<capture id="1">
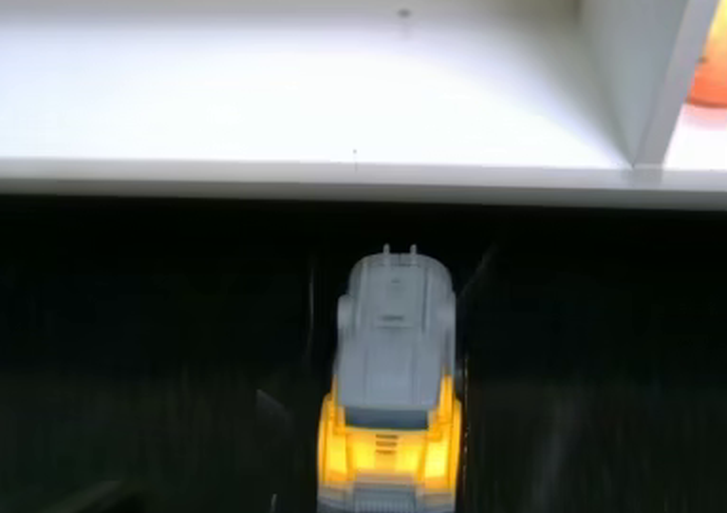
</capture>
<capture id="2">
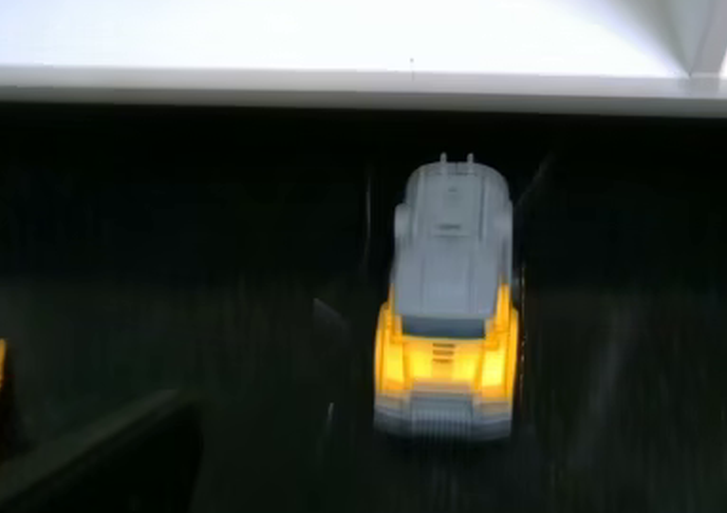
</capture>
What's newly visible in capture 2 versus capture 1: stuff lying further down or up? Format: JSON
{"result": "down"}
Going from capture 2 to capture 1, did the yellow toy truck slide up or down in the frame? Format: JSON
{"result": "down"}
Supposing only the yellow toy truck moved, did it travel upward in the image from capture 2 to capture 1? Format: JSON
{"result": "no"}
